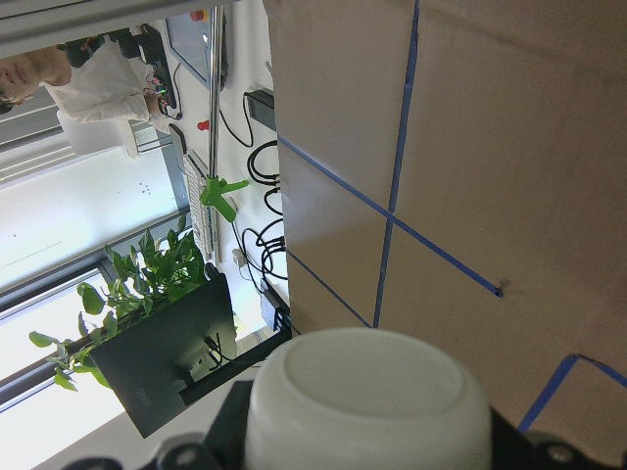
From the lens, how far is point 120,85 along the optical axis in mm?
1445

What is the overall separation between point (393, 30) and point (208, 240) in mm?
1094

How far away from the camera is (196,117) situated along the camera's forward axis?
1.109 metres

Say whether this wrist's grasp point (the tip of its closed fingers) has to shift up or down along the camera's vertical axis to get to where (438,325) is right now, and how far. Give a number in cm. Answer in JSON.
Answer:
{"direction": "down", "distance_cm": 5.7}

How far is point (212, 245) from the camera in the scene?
1446 mm

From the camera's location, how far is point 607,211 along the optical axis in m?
0.341

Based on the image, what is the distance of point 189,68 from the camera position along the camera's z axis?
95.3 cm

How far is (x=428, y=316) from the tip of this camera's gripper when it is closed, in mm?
448

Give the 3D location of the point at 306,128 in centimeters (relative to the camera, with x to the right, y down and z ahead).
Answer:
(-1.3, -14.4, 61.6)

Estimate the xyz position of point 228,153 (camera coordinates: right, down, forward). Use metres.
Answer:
(-0.200, -0.189, 1.051)

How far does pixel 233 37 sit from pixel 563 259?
26.01 inches

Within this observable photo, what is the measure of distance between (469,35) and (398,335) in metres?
0.313

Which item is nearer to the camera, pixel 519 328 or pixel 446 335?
pixel 519 328

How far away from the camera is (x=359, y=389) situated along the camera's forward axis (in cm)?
11.5

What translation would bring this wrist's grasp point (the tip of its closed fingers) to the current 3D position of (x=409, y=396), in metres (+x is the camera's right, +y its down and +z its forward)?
(0.012, -0.018, -0.047)

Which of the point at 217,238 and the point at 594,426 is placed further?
the point at 217,238

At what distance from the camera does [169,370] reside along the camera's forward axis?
1.094 metres

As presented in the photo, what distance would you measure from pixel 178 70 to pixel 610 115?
3.152 feet

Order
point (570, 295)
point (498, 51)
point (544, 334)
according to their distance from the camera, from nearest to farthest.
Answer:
point (498, 51) → point (570, 295) → point (544, 334)

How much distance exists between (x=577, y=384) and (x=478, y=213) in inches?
7.49

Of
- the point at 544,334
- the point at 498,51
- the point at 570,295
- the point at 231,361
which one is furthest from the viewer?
the point at 231,361

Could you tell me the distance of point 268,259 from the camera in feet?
3.470

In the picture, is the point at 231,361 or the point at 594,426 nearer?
the point at 594,426

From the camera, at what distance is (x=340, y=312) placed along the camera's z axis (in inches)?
30.99

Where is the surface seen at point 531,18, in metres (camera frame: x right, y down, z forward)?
(0.154, -0.155, 0.323)

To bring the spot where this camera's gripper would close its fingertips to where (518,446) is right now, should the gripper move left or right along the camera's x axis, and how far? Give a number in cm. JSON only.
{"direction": "right", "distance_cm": 3.7}

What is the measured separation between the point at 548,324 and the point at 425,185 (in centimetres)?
18.0
